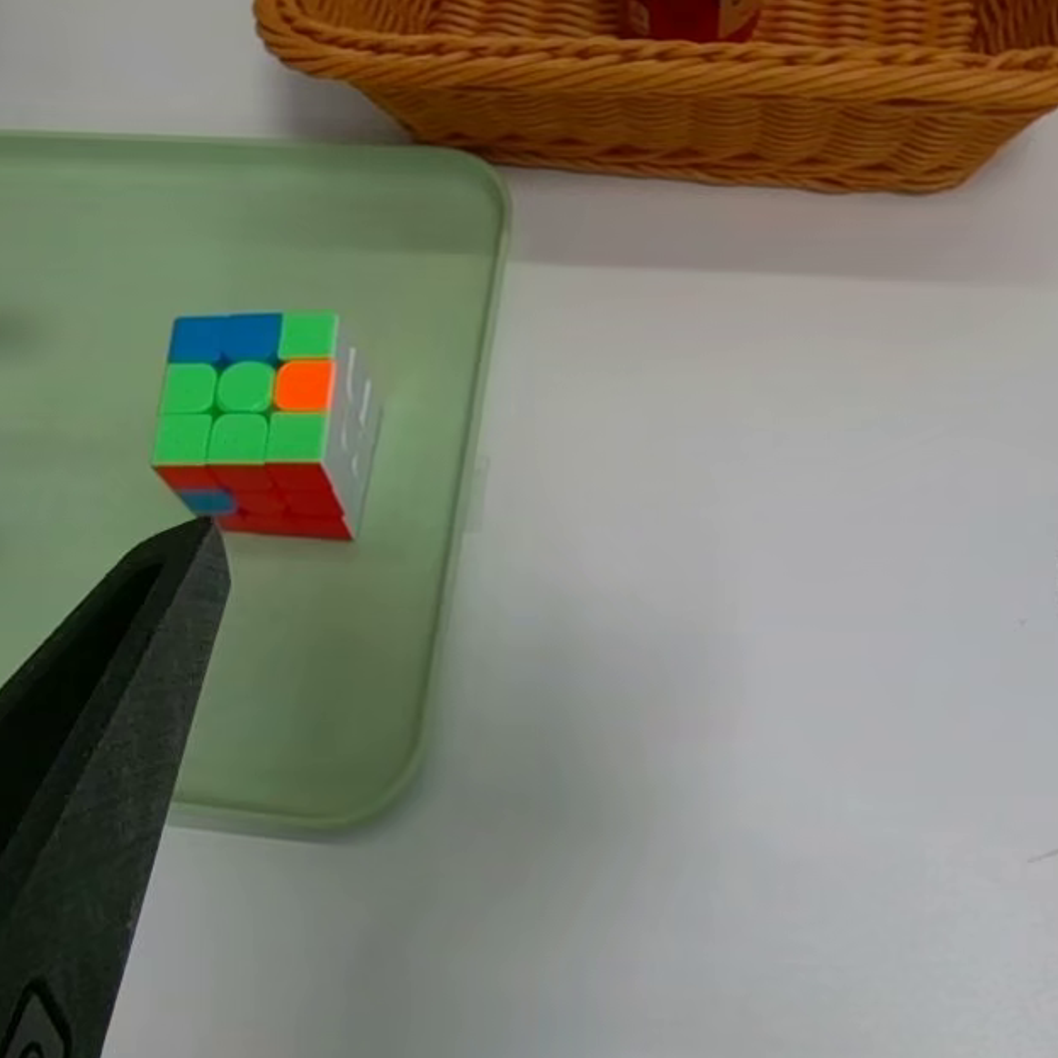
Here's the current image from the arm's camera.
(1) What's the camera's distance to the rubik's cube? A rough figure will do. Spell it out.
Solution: three hundred forty-five millimetres
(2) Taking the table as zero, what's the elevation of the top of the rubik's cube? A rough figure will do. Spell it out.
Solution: fifty-nine millimetres
